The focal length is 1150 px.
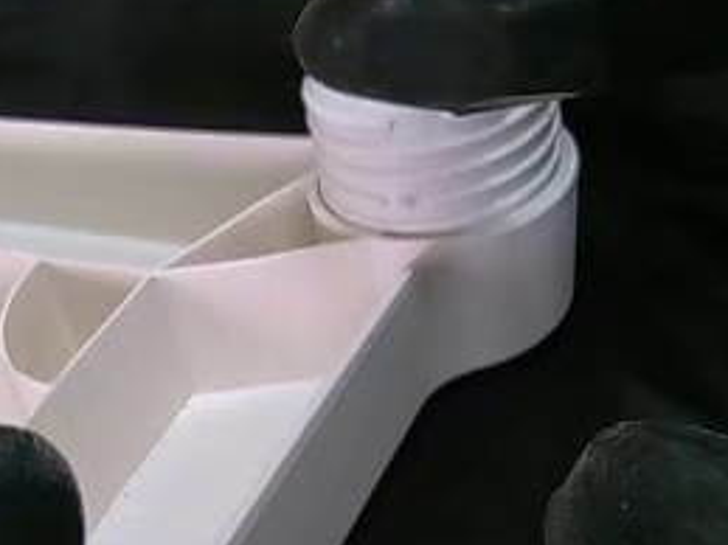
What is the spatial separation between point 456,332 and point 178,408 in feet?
0.201

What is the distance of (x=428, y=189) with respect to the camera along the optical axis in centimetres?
23.1

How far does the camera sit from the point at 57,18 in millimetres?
415

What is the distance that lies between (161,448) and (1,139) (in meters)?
0.121

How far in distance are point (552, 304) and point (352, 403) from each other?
0.204 ft

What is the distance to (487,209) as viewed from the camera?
23.4cm

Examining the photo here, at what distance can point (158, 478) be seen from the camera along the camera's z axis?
22.8 cm

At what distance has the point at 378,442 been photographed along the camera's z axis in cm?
22.6

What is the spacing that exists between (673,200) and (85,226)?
0.153m

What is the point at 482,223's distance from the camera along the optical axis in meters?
0.235

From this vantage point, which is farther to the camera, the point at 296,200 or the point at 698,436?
the point at 296,200

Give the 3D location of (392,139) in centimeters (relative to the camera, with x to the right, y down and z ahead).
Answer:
(0.5, -2.5, 22.8)

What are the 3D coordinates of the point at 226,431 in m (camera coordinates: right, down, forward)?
(-0.029, 0.033, 0.236)

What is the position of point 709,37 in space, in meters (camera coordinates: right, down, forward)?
(0.050, -0.034, 0.181)

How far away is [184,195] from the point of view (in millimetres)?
293

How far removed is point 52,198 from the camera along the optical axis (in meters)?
0.315

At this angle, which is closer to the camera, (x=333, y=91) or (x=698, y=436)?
(x=698, y=436)

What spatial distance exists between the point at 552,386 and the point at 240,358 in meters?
0.066

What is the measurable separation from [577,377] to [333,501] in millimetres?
63

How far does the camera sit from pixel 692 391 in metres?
0.237
